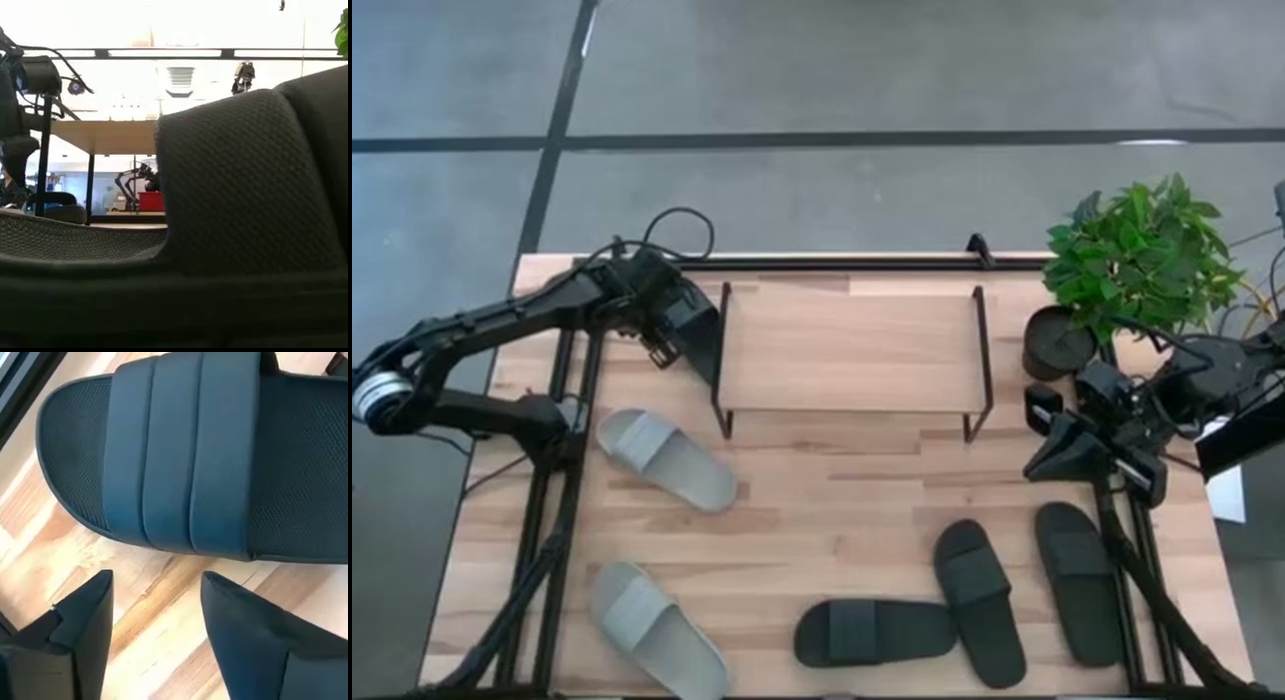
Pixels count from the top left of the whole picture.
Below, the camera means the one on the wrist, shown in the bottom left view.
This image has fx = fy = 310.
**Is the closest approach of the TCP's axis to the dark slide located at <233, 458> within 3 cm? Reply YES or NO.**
NO

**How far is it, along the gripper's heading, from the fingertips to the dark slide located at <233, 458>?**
22 mm

